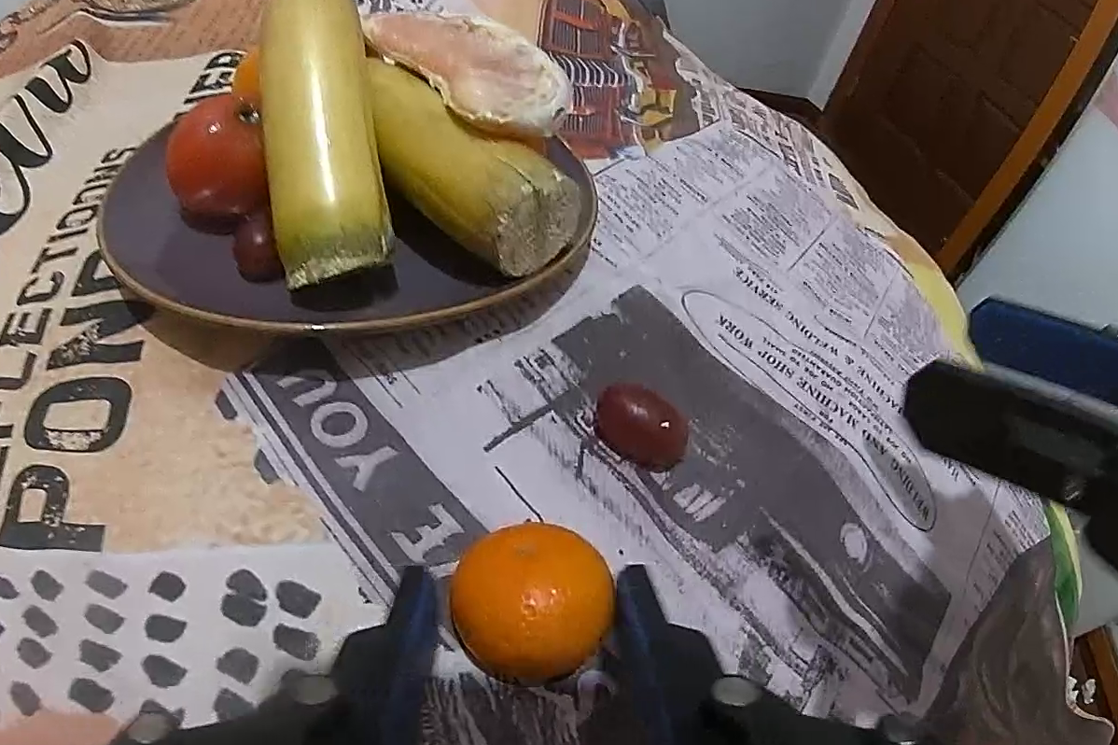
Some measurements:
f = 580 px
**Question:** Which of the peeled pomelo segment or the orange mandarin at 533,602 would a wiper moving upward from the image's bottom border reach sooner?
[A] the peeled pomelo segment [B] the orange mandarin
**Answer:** B

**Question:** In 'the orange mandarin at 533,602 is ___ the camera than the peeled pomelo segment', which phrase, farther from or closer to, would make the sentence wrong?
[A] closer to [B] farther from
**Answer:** B

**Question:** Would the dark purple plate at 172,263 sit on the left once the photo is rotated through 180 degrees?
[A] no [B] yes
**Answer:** A

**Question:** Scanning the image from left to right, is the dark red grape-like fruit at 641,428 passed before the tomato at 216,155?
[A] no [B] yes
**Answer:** A

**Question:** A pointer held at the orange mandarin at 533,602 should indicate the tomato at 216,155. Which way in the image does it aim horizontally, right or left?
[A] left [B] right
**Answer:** A

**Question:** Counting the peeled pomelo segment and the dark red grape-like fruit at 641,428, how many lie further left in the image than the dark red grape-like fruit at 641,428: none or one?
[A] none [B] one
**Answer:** B

